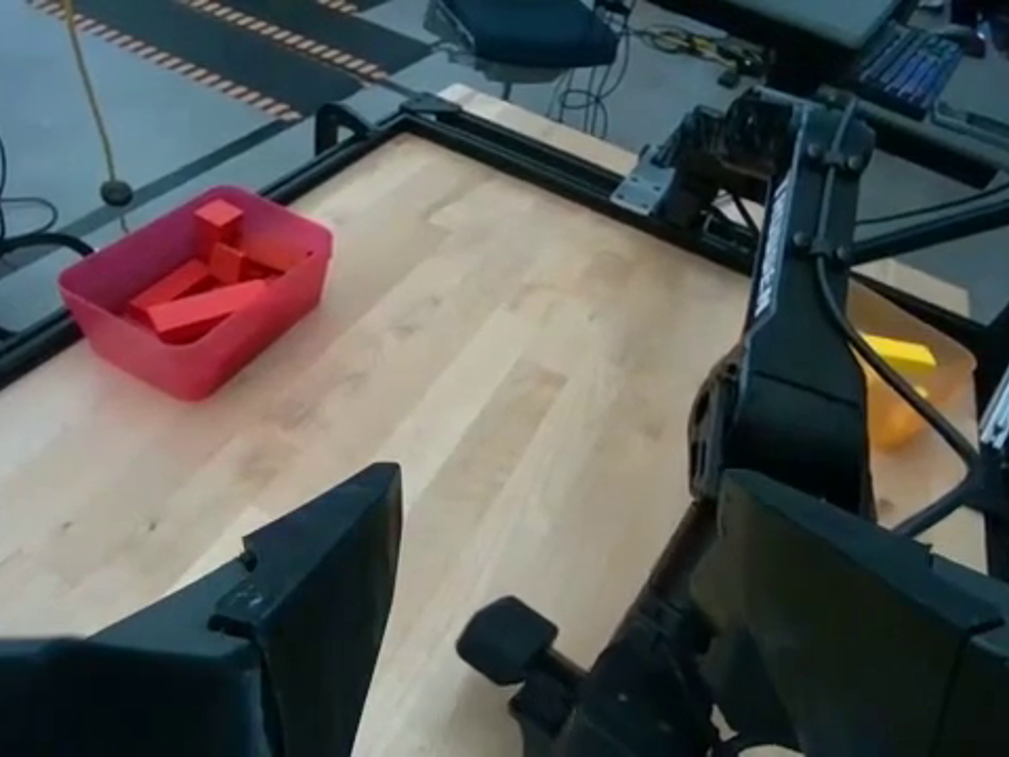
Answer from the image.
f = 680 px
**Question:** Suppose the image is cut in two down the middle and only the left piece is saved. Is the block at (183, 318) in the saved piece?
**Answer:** yes

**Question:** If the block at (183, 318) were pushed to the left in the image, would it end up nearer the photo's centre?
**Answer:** no

